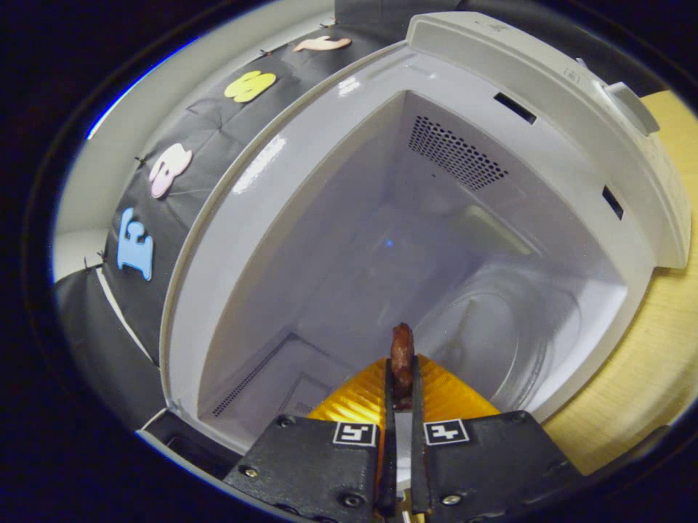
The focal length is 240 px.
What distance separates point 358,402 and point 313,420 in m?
0.027

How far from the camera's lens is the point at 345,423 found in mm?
66

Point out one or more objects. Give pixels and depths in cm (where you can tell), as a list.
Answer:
- food [403, 359]: 11.9 cm
- microwave [331, 240]

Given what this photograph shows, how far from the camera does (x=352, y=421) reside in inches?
2.84

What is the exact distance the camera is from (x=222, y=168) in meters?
0.619

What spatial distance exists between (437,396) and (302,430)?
0.063m

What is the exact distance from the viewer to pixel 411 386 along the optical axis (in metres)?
0.104

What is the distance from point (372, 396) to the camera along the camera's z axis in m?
0.091

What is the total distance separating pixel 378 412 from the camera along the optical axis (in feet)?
0.255

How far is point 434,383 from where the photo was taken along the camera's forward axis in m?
0.097

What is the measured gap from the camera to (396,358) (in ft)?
0.399

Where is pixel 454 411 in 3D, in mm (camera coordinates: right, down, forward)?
(40, 71, 70)

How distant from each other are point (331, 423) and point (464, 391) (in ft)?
0.210

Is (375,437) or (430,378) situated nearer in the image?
(375,437)

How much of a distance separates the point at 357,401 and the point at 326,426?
0.090 ft

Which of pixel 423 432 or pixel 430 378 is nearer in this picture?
pixel 423 432

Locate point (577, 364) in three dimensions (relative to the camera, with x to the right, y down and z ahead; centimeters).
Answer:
(13.6, 7.3, 7.6)
